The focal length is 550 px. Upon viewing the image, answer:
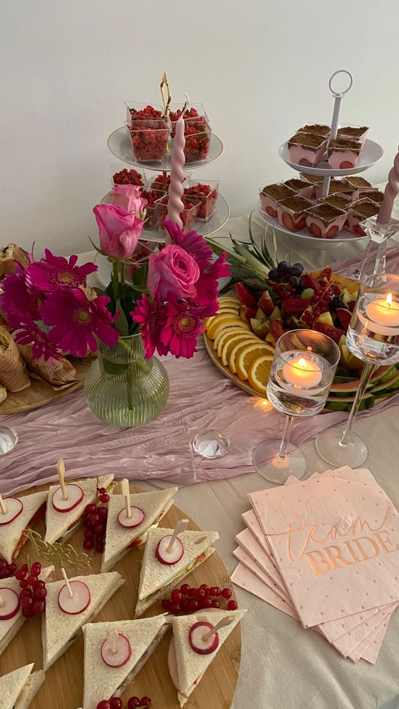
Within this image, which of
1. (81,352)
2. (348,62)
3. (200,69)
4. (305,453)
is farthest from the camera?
(348,62)

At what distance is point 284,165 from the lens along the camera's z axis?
98.4 inches

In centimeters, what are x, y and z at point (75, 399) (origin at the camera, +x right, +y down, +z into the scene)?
(-27, 10, 120)

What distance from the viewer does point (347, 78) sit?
2535mm

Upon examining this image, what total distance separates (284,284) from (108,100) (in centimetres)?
102

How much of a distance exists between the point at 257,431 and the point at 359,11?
2029mm

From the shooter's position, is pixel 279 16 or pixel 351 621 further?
pixel 279 16

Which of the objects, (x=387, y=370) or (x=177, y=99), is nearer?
(x=387, y=370)

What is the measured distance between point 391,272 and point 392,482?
74 cm

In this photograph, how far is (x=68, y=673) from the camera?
0.78 metres

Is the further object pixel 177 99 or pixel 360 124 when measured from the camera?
pixel 360 124

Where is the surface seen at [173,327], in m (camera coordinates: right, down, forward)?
(-0.04, -0.04, 0.81)

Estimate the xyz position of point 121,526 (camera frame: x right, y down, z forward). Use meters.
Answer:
(-0.13, 0.29, 0.91)

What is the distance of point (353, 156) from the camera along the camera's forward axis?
1.58 m

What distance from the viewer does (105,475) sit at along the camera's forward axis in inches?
40.8

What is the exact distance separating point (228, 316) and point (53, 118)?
39.3 inches

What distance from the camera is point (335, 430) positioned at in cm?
118

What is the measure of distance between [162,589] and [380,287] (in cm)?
67

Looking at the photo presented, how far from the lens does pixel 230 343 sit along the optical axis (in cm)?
130

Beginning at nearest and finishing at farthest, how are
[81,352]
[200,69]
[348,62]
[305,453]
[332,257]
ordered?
[81,352] → [305,453] → [332,257] → [200,69] → [348,62]

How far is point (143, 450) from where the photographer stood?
110 centimetres

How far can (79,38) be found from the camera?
1.72m

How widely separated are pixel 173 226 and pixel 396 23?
220cm
